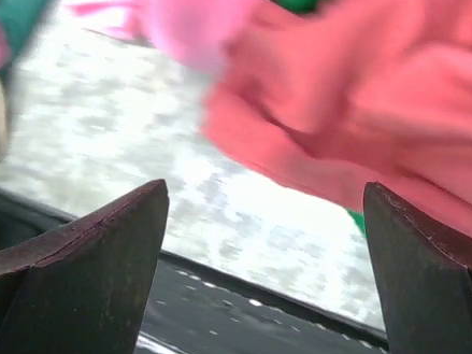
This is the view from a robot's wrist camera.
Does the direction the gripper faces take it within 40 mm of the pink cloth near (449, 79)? no
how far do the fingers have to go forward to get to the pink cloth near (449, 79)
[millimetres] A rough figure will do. approximately 44 mm
